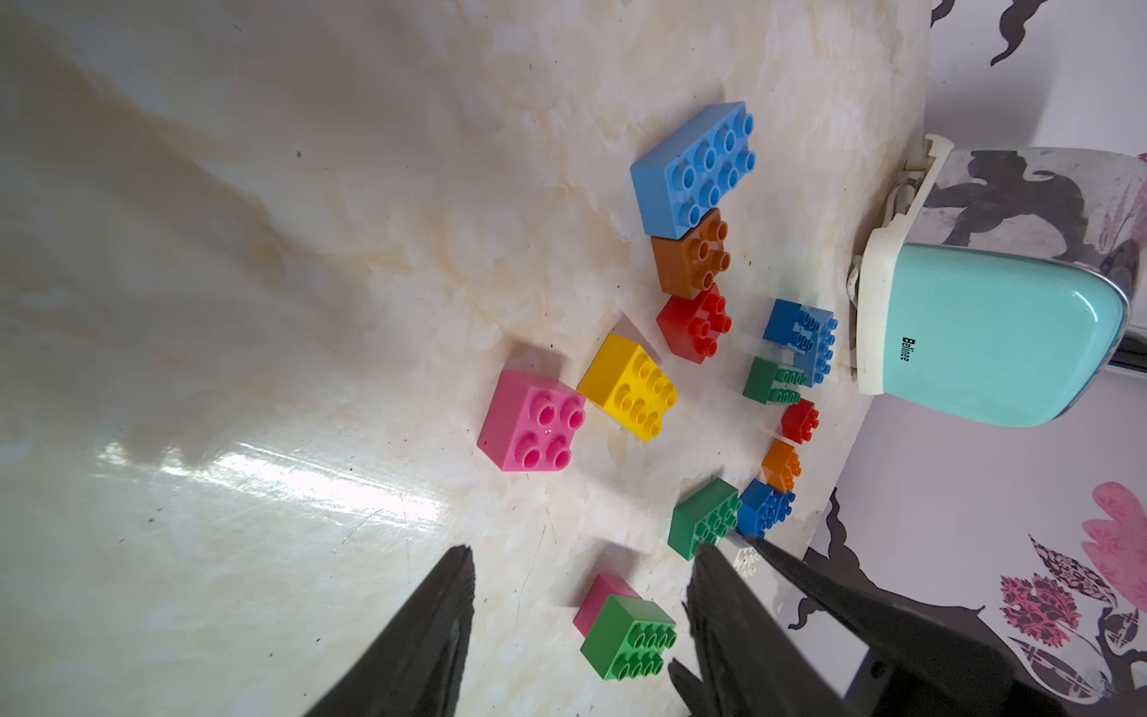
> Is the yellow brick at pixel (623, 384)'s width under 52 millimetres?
yep
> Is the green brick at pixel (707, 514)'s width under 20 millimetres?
nope
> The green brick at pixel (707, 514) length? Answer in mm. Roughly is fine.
67 millimetres.
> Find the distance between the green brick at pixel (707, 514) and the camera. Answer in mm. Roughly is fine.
Somewhere near 289 millimetres.
